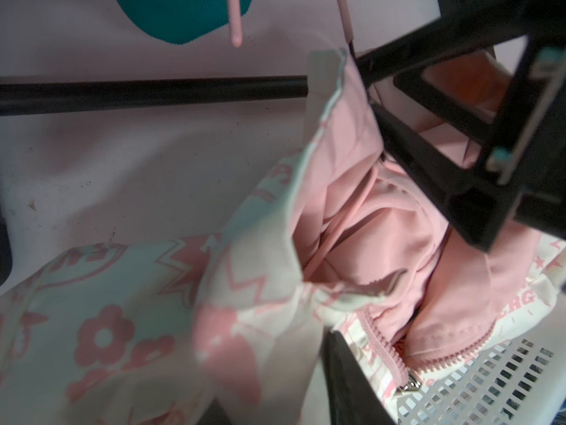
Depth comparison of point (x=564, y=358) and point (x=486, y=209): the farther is point (x=564, y=358).
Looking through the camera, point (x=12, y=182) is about 188 mm away.
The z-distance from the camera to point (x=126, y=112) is 210 mm.
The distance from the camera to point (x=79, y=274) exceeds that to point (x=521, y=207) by 25 mm.
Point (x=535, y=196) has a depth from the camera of 66 mm.
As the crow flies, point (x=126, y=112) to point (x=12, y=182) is 94 mm.
